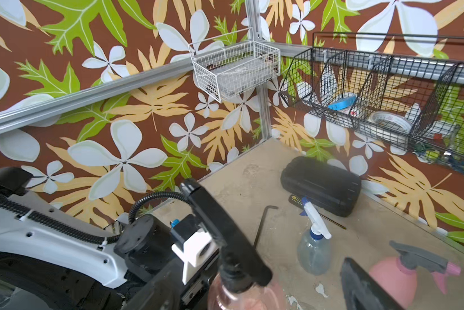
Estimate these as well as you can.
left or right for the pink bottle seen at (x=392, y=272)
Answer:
Right
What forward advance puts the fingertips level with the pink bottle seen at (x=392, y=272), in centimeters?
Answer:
17.5 cm
